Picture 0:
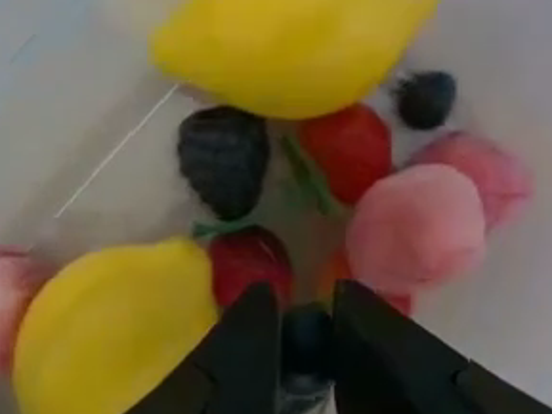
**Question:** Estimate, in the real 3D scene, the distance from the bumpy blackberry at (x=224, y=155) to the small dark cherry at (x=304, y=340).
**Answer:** ~6.1 cm

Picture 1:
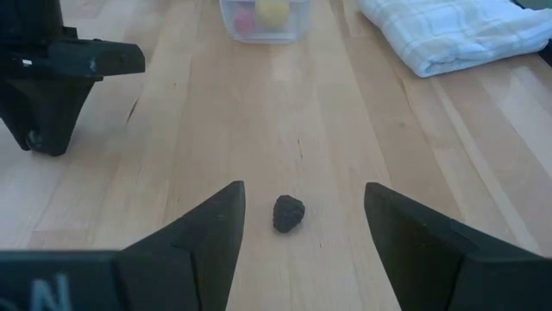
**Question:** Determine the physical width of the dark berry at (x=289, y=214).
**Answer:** That'd be about 2.2 cm.

